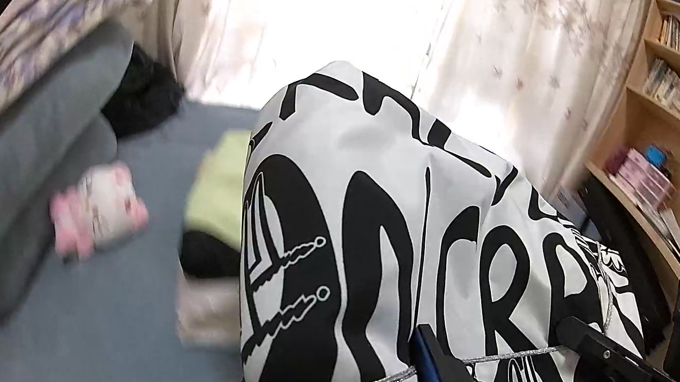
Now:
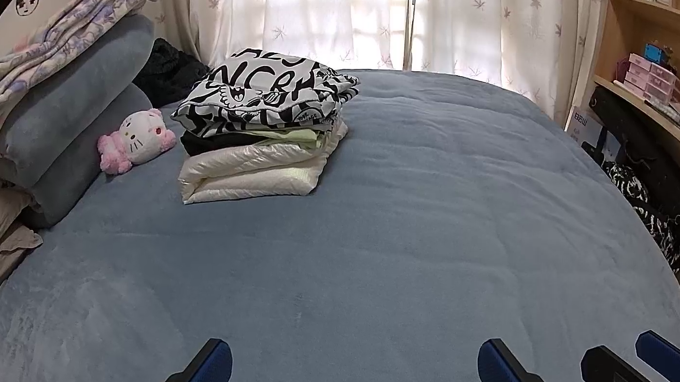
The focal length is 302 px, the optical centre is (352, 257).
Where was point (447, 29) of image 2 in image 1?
[457, 90]
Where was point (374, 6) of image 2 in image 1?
[389, 51]
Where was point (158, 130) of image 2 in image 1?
[127, 205]
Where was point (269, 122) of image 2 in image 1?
hidden
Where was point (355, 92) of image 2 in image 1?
hidden
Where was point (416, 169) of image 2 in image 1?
hidden
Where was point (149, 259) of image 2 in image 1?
out of view
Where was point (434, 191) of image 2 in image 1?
hidden
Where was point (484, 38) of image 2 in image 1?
[491, 107]
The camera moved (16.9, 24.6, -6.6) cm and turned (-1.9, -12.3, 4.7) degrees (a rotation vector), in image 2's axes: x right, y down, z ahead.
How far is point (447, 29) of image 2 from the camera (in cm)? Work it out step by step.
Match in image 1: (457, 90)
Lens distortion: too large to triangulate
Depth by eye ≈ 102.9 cm
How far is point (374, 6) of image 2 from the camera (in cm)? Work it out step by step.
Match in image 1: (389, 51)
Lens distortion: too large to triangulate
Depth by eye ≈ 99.5 cm
